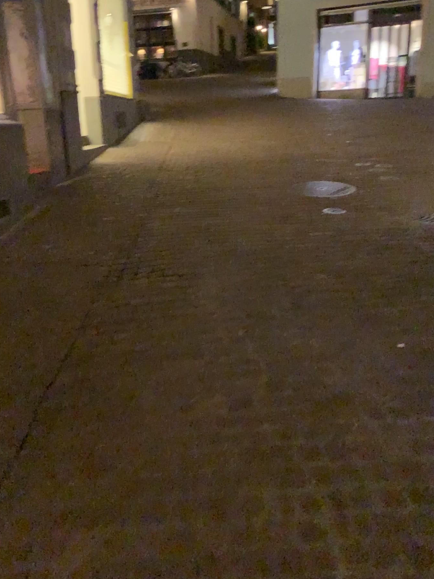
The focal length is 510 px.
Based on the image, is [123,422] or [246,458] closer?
[246,458]

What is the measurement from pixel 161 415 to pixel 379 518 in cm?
90

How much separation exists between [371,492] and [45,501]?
108cm

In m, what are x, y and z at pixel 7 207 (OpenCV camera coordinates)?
(-1.95, -0.76, 4.69)

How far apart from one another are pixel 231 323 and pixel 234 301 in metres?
0.27

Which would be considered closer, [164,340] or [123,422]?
[123,422]

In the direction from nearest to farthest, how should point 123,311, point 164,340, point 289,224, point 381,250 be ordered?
point 164,340 < point 123,311 < point 381,250 < point 289,224

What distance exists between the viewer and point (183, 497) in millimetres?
1701

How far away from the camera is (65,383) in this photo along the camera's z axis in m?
2.34

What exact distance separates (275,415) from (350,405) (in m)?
0.32

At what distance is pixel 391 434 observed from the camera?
1.98 metres

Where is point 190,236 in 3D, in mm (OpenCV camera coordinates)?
(-216, -436, 4187)

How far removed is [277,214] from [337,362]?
8.09ft

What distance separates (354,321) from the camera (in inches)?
110

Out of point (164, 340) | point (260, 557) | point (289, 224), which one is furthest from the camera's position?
point (289, 224)

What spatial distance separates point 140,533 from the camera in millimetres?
1580

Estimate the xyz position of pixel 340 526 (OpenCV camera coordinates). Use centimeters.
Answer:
(38, 72, 159)

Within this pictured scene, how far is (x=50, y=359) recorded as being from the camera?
2529mm

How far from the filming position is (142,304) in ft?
10.1

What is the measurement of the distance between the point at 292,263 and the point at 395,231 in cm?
112

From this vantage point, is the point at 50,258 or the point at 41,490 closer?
the point at 41,490

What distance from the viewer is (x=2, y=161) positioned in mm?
4470

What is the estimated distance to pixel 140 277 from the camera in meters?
3.45
